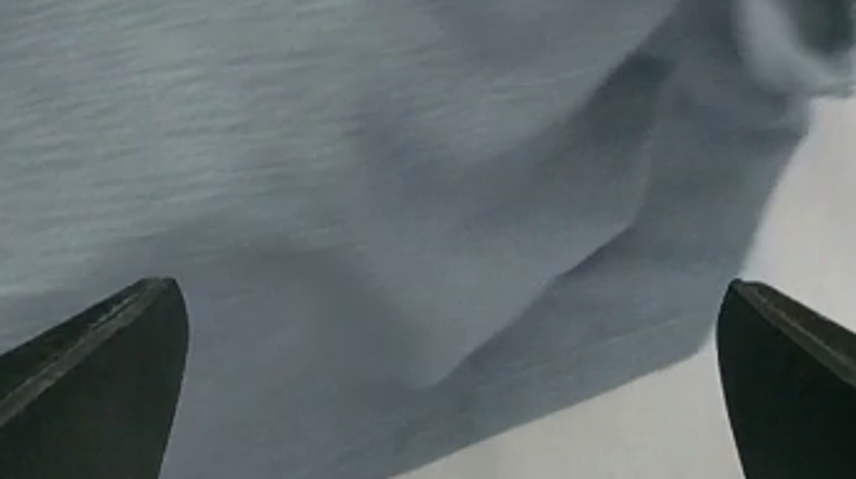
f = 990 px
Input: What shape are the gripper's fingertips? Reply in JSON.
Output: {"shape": "tapered"}
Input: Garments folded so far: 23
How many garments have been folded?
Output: 23 garments
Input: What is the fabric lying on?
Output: The grey-blue fabric is on a pale surface.
Input: Give the straight-line distance between the spot located at (279, 63) and the tool tip.
Output: 6.0 centimeters
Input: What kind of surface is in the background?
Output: It is a plain, pale, off-white surface.
